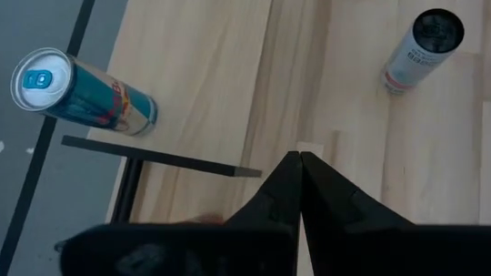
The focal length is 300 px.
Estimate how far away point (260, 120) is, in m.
0.488
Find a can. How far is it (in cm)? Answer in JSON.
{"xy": [62, 89], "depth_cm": 22.3}
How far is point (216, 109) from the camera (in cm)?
34.5
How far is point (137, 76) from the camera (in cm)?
36.6
